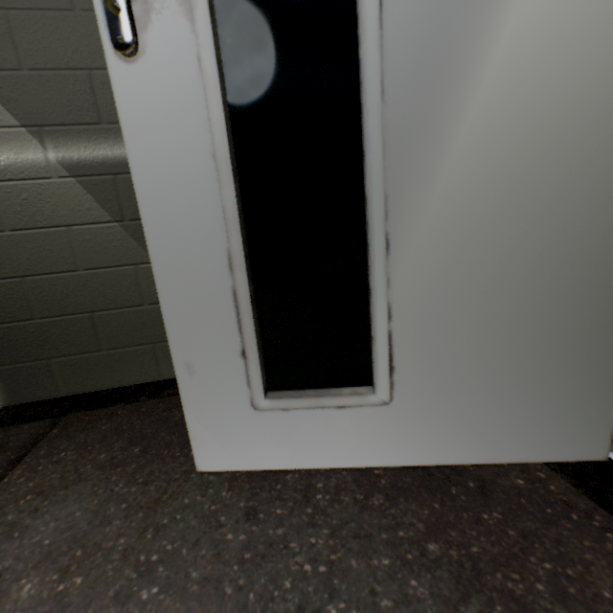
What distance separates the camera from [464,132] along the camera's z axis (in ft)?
1.81

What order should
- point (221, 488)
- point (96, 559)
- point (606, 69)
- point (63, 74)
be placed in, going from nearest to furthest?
1. point (606, 69)
2. point (96, 559)
3. point (221, 488)
4. point (63, 74)

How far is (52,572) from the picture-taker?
584mm

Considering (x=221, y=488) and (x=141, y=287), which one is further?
(x=141, y=287)

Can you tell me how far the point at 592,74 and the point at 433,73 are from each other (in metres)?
0.26

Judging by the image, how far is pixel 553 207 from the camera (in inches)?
22.6

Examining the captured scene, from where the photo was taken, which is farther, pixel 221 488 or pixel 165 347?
pixel 165 347

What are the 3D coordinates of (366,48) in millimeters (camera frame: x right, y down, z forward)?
(101, -436, 518)

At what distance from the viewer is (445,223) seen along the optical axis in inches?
23.4

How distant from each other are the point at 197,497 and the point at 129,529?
141 millimetres

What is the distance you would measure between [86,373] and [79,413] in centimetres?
20

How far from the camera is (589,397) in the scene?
26.2 inches

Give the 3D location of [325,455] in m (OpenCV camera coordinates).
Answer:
(0.05, 0.36, 0.75)

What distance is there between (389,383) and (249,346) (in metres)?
0.32

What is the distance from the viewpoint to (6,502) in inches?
29.9

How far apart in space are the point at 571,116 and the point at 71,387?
1753mm

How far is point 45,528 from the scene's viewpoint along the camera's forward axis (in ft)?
2.23

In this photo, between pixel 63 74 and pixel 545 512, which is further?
pixel 63 74

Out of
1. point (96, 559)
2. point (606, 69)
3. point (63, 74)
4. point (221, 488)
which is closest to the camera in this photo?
point (606, 69)

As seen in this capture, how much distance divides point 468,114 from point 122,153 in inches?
45.0

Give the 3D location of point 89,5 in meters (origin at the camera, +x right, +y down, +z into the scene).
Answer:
(-0.71, -0.99, 1.01)

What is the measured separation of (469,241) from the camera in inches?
23.6

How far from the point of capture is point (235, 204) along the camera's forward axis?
0.60 meters
